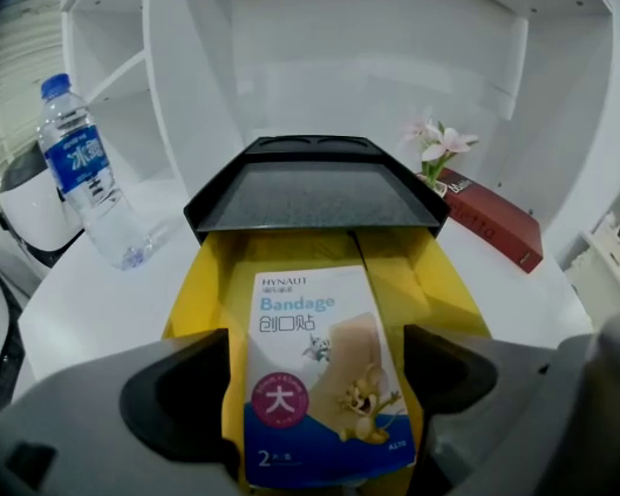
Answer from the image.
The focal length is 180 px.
please estimate depth for the small package at (319, 373)
Use centimeters.
Along the camera's viewing axis, the small package at (319, 373) is 8.8 centimeters out.
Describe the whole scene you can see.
Your gripper's grey and black fingers are on either side of a white and blue package with a cartoon mouse on it, in front of a yellow container with a dark top. Behind it is a white surface with a clear plastic bottle with a blue cap on the left, and a dark red book-like object and pale pink flowers on the right. White shelving surrounds the area.
camera to the spot at pixel (338, 311) distance pls
Use centimeters.
As far as I can tell, the spot at pixel (338, 311) is 11.3 centimeters from the camera.
What's the distance from my viewpoint to the spot at pixel (318, 272) in centimeters?
From the lens, the spot at pixel (318, 272) is about 13.5 centimeters away.
Tell me the distance from the viewpoint to the spot at pixel (393, 338). Use centimeters.
The distance between the lens and the spot at pixel (393, 338) is 11.0 centimeters.
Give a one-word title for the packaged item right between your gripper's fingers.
Bandage
